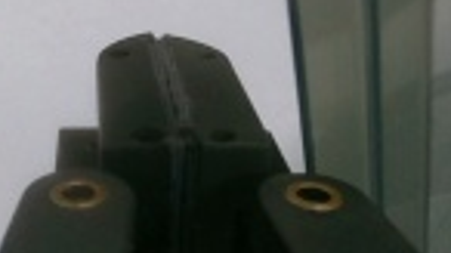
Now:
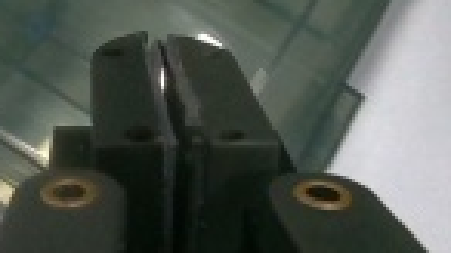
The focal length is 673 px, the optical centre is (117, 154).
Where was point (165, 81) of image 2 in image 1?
on the gripper
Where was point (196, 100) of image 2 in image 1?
on the gripper
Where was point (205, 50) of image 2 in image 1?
on the gripper
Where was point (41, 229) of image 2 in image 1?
on the gripper
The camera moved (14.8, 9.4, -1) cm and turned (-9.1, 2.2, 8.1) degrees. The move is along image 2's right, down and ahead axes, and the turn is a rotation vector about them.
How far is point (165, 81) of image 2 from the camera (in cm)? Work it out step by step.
In image 1: it moves with the camera, so can't triangulate
Estimated depth ≈ 10.9 cm
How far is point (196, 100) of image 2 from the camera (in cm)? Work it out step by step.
In image 1: it moves with the camera, so can't triangulate
Estimated depth ≈ 9.8 cm
